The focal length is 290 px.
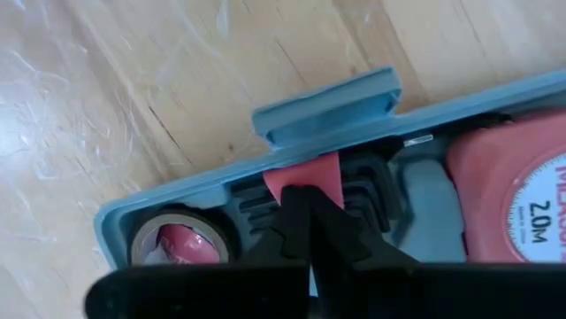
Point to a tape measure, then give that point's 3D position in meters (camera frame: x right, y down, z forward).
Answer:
[513,204], at (0.073, 0.014, 0.089)

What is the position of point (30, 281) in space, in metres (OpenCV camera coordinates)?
(-0.118, 0.057, 0.134)

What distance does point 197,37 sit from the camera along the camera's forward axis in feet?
0.325

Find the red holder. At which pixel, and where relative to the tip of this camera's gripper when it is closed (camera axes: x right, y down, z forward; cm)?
[309, 171], offset (0.0, -1.4, -0.6)

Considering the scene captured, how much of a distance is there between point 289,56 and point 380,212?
65 mm

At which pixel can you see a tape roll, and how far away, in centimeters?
[172,244], 12.2 centimeters

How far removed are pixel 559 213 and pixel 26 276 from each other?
214 mm

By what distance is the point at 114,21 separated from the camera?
0.331ft

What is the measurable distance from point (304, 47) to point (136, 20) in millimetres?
60

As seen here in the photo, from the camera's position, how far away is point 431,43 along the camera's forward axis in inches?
3.60

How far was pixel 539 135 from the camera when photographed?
0.084 m

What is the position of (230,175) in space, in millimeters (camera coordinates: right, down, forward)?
(-19, 6, 108)

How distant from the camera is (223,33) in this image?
0.098 metres

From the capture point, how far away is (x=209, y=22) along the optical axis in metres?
0.098

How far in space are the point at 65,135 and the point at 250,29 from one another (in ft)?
0.280

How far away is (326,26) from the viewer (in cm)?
9.4

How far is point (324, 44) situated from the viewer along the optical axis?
0.313 feet
